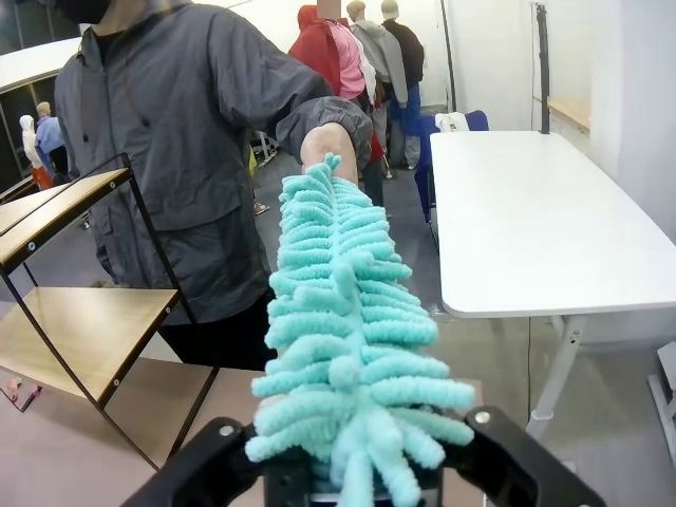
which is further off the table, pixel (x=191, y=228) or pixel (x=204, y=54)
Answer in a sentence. The one that's higher is pixel (x=204, y=54).
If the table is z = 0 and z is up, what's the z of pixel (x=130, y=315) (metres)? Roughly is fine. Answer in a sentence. Relative to the table, the height of pixel (x=130, y=315) is 0.16 m.
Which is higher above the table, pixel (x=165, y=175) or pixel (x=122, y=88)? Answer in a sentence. Of pixel (x=165, y=175) and pixel (x=122, y=88), pixel (x=122, y=88) is higher.
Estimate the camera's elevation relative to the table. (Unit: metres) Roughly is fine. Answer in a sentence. The camera is 0.42 m above the table.
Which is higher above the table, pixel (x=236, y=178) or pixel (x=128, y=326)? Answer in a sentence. Of pixel (x=236, y=178) and pixel (x=128, y=326), pixel (x=236, y=178) is higher.
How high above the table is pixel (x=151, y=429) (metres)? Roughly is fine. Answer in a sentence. Pixel (x=151, y=429) is 0.00 m above the table.
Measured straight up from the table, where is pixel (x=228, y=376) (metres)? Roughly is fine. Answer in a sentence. Pixel (x=228, y=376) is 0.00 m above the table.
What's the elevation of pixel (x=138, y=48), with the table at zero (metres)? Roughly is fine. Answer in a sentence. Measured up from the table, pixel (x=138, y=48) is at 0.50 m.
